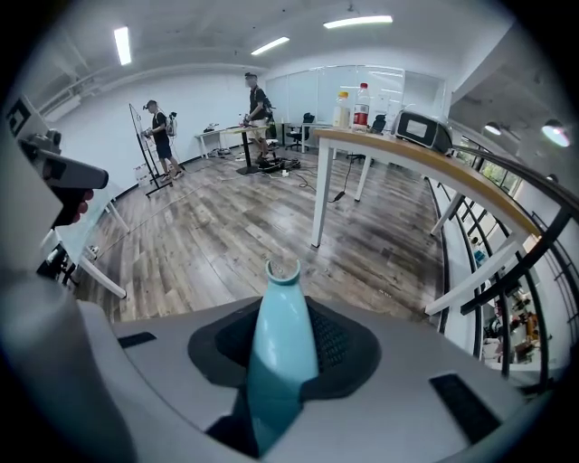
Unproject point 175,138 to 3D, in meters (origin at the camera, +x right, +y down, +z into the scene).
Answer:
(-3.281, -2.663, 2.844)

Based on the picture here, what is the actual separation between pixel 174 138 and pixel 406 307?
5569 millimetres

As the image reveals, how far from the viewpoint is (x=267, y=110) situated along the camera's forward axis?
2.009 meters

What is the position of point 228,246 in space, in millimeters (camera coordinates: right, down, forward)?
(-491, 130, 1050)

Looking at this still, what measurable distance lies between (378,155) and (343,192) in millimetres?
991

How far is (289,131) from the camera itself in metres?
3.952

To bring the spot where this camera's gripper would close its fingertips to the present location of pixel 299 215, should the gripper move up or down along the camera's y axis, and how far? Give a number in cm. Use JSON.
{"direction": "up", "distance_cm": 19.6}

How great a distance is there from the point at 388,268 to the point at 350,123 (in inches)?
37.54

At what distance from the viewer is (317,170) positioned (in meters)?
2.261

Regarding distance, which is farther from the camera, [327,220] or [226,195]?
[226,195]

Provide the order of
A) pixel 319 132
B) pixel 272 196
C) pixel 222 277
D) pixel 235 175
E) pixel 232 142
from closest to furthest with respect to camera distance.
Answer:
pixel 319 132
pixel 222 277
pixel 272 196
pixel 235 175
pixel 232 142

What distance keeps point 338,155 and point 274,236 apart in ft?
10.206

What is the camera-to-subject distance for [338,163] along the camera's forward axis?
261.8 cm

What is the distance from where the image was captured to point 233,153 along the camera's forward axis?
3627mm

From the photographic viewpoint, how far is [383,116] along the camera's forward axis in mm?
2066

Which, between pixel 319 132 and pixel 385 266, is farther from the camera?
pixel 385 266

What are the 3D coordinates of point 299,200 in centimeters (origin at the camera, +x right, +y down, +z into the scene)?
(12.1, -34.0, 151.9)

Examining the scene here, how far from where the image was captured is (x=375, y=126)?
88.95 inches

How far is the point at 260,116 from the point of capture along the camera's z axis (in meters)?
2.009

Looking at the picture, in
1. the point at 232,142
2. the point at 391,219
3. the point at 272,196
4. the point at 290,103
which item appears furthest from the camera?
the point at 232,142

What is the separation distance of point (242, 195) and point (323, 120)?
11.259 ft

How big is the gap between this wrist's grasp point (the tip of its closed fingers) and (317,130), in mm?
636

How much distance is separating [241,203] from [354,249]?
4.176 feet

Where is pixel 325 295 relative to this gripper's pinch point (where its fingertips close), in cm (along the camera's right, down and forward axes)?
(22.1, 33.2, 64.9)

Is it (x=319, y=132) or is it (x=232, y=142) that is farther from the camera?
(x=232, y=142)

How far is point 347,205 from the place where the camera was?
1428mm

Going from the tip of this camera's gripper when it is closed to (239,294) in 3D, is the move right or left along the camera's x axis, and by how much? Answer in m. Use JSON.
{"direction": "left", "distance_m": 0.298}
